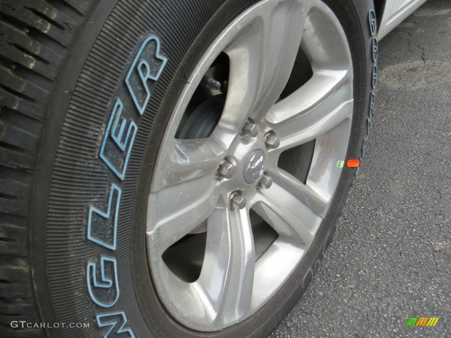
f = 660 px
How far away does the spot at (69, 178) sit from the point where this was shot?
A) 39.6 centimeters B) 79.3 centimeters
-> B) 79.3 centimeters
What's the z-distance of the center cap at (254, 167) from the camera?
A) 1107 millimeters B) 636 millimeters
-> A) 1107 millimeters
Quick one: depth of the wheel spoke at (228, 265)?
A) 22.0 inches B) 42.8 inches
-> B) 42.8 inches
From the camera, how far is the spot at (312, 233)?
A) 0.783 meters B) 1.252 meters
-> B) 1.252 meters
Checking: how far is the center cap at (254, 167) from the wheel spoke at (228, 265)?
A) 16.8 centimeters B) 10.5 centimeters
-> A) 16.8 centimeters
